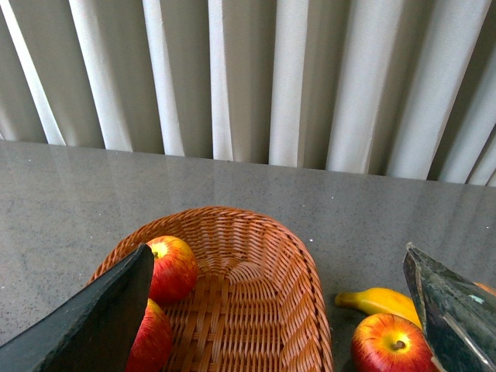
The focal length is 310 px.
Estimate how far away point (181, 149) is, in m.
0.712
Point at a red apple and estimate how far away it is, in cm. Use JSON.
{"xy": [174, 277], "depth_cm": 31.7}
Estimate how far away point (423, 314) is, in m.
0.088
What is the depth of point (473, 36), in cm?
49.2
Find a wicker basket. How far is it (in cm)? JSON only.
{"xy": [252, 315], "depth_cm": 33.7}
